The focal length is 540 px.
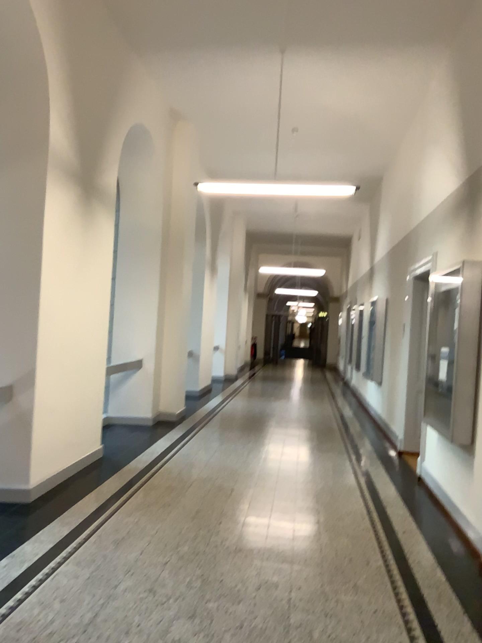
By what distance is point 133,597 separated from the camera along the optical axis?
9.77 feet

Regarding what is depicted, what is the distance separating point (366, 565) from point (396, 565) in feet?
0.69

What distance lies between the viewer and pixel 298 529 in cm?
409

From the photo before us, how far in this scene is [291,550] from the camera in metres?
3.73

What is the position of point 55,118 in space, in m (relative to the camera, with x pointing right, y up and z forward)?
(-1.56, 1.69, 4.49)

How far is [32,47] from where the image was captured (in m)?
4.25

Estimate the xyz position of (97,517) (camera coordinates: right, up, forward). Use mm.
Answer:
(-1099, -1507, 4090)

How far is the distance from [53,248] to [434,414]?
145 inches

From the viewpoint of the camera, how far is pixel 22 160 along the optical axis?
4379mm

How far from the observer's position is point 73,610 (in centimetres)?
282

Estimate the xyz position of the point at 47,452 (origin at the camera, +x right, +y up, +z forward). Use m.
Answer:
(-1.70, -1.16, 4.69)

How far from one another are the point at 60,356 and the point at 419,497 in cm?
351

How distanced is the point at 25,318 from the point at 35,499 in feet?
4.99

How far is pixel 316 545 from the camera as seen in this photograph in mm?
3840

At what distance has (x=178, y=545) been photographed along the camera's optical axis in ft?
12.1

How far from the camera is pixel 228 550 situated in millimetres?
3666
